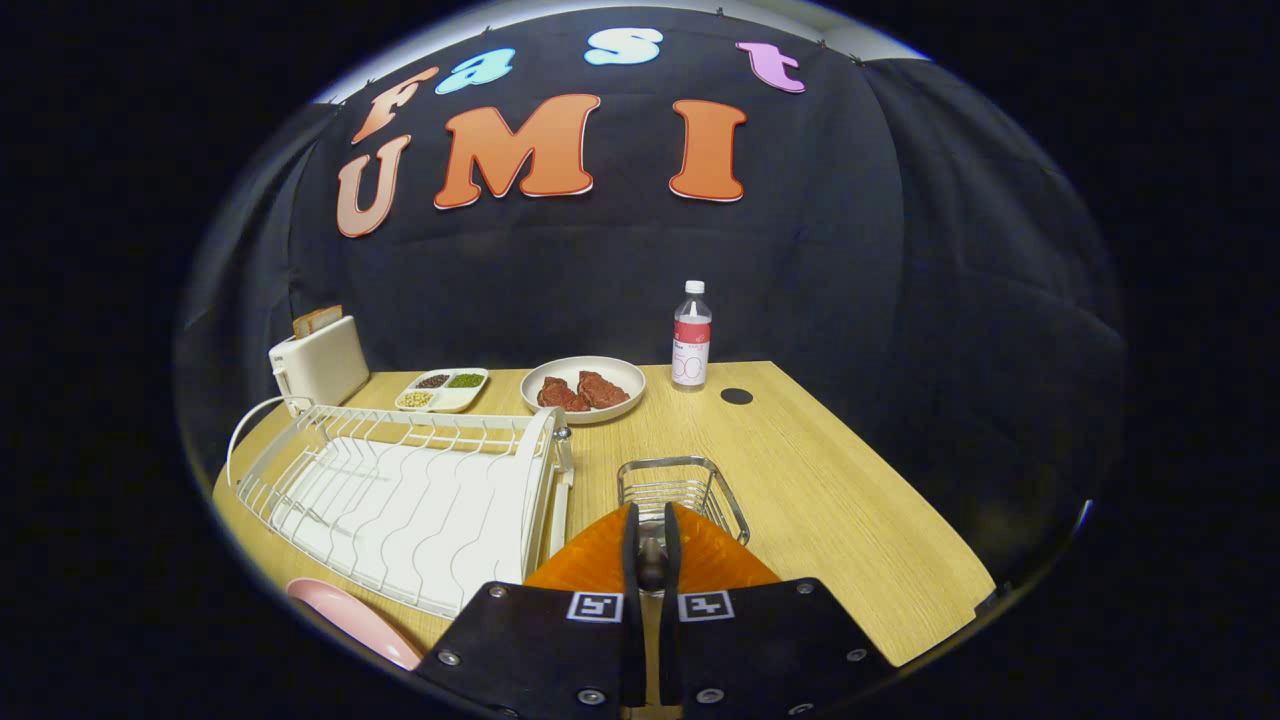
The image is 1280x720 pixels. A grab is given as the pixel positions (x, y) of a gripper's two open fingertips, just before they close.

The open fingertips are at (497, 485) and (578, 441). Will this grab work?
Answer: Yes

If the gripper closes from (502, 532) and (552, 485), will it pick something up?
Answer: No

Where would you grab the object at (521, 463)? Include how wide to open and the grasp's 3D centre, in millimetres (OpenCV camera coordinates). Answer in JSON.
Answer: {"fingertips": [[508, 474], [563, 482]], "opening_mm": 40, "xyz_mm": [-73, 79, 194]}

